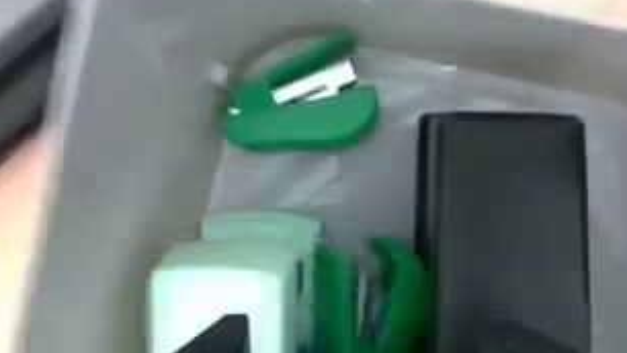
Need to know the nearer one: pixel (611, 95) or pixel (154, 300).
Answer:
pixel (154, 300)
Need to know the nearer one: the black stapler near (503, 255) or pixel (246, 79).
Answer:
the black stapler near (503, 255)
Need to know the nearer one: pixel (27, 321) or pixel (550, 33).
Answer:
pixel (27, 321)
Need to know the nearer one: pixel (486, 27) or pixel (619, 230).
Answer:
pixel (486, 27)
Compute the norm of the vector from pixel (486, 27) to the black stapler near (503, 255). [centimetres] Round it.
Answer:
approx. 5 cm
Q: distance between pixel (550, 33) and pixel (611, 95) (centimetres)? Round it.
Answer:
approx. 4 cm
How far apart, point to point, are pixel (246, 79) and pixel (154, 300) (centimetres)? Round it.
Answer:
approx. 6 cm
